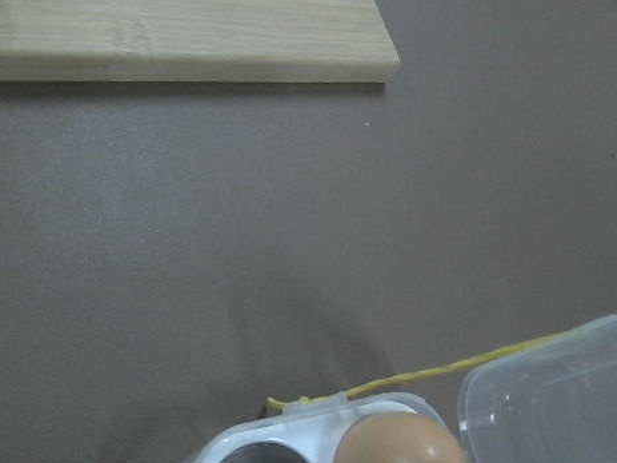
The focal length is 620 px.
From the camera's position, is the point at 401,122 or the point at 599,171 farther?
the point at 599,171

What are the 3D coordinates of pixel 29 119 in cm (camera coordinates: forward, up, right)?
(23.9, 4.2, -10.4)

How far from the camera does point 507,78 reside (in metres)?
0.41

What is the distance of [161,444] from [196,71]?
15.5cm

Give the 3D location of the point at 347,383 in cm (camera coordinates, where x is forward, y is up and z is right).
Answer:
(25.2, -6.3, 1.6)

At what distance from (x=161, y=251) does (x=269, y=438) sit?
0.09 meters

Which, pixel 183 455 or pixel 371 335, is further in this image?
pixel 371 335

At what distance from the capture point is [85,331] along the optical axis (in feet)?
0.70

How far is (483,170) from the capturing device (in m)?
0.35

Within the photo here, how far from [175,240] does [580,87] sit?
338mm

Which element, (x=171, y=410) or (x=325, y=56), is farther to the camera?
(x=325, y=56)

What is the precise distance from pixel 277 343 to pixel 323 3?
17.9 centimetres

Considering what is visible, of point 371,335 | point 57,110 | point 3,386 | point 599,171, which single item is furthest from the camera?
point 599,171

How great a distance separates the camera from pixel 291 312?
0.26m

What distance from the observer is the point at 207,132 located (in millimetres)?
274

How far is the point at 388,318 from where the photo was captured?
10.90 inches

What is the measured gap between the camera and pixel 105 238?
0.763 feet

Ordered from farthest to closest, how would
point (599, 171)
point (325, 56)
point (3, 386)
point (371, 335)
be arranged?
1. point (599, 171)
2. point (325, 56)
3. point (371, 335)
4. point (3, 386)

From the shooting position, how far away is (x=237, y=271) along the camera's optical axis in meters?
0.25

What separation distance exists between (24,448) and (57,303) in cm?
4.8

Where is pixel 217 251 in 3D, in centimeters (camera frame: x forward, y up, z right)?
(25.1, -0.8, -3.6)

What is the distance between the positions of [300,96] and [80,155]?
0.11m

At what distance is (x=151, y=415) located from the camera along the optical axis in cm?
21.2
